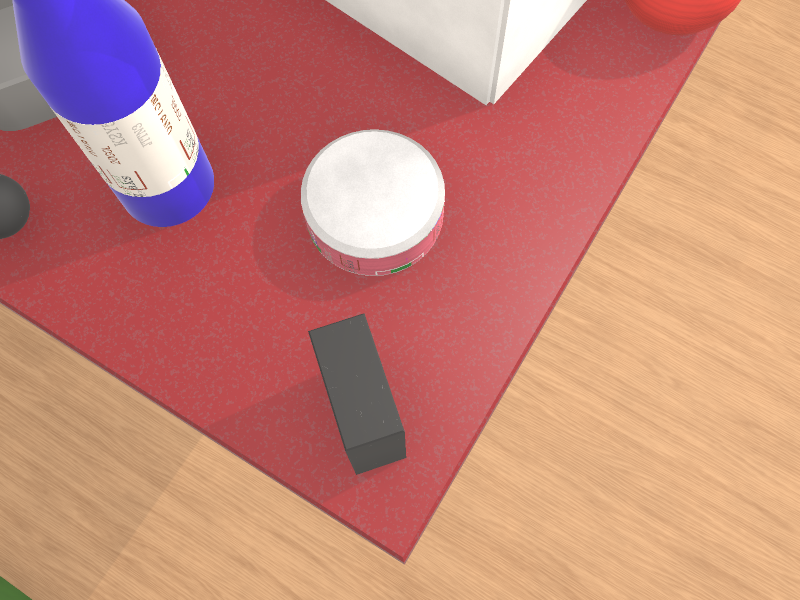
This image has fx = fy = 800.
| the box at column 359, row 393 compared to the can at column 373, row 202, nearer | the box |
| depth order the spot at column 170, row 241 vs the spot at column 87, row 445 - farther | the spot at column 87, row 445 |
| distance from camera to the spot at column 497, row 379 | 463 mm |
